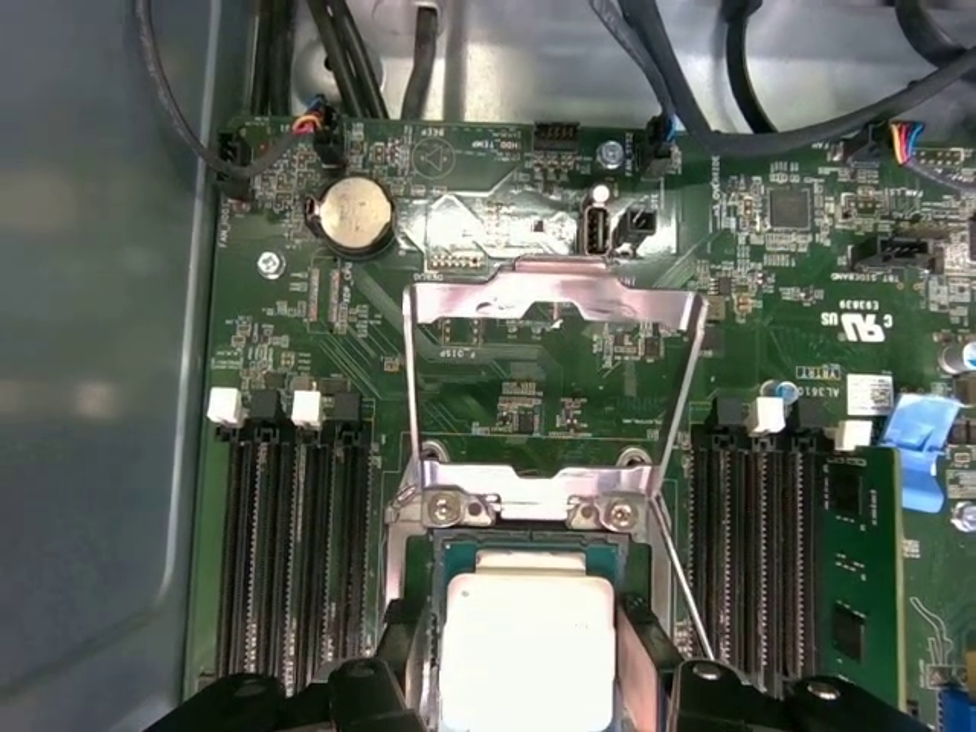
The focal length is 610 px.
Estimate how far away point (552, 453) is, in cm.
16.5
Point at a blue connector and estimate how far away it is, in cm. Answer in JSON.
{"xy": [920, 423], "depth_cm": 16.0}
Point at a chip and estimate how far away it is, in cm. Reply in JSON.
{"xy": [787, 202], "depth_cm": 17.2}
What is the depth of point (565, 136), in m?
0.169
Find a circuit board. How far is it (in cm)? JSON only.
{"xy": [540, 392], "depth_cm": 16.6}
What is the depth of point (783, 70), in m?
0.190
